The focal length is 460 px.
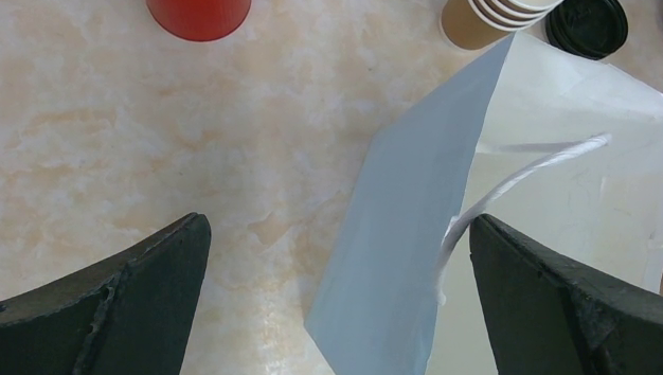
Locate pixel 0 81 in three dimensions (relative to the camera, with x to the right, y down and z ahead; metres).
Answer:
(-0.309, -0.099, 0.423)

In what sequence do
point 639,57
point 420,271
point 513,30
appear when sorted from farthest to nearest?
1. point 639,57
2. point 513,30
3. point 420,271

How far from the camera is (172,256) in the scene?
118 mm

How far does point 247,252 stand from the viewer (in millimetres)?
452

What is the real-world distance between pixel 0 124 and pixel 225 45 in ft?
0.72

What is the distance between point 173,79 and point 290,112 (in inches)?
4.76

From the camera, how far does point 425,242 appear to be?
0.776 feet

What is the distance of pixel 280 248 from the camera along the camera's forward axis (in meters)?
0.46

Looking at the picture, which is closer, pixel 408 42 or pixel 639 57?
pixel 408 42

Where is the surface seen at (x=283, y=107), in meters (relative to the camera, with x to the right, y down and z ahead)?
(-0.050, -0.083, 0.471)

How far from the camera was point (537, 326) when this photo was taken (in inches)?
3.90

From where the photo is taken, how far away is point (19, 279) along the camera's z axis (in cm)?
41.2

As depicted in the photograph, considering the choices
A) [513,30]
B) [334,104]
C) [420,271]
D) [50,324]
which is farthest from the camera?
[334,104]

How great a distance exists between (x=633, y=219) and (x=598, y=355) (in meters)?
0.21

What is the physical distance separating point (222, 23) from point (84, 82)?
14.5 centimetres

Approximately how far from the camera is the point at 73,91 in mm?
434

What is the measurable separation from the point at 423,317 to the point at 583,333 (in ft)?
0.45

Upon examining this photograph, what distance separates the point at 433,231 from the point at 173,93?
0.33m

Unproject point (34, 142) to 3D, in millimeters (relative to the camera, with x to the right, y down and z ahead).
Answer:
(-276, -42, 424)

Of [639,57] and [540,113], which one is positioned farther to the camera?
[639,57]

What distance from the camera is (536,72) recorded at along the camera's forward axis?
0.755 ft

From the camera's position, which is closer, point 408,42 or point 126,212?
point 126,212

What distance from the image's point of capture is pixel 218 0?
38.9cm
